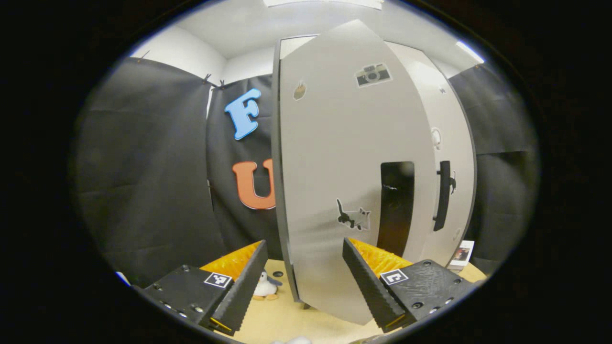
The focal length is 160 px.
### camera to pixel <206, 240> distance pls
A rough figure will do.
About 66 cm.

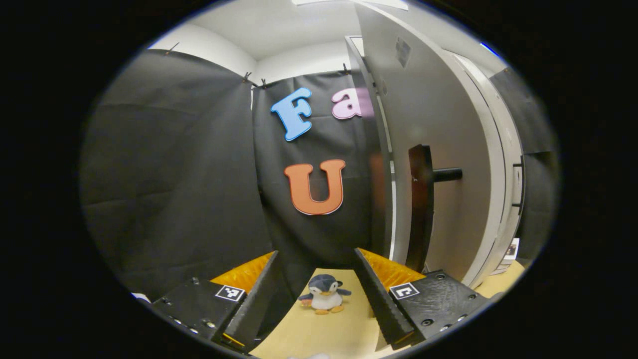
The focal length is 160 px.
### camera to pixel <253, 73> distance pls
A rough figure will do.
About 81 cm.

